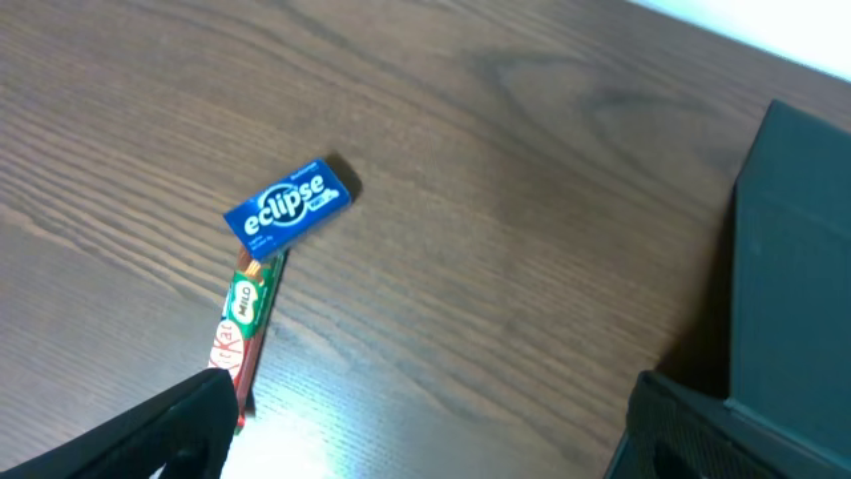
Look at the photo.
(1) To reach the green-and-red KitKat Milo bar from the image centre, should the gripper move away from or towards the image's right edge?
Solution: away from
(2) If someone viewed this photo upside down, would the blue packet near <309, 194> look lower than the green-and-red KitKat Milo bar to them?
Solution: yes
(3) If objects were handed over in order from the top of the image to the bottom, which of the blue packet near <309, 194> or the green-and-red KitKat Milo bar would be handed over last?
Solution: the green-and-red KitKat Milo bar
